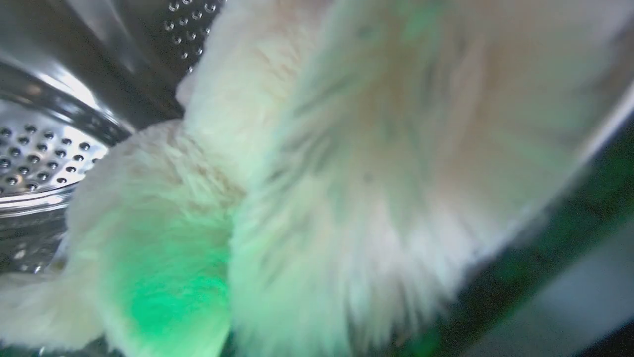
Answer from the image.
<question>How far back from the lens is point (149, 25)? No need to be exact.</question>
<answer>24 cm</answer>
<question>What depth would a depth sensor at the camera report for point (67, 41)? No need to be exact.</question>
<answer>21 cm</answer>
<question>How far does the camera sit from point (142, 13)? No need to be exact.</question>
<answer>23 cm</answer>
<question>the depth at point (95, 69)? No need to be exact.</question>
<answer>23 cm</answer>
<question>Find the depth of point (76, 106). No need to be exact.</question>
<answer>23 cm</answer>
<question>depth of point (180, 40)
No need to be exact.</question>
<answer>26 cm</answer>
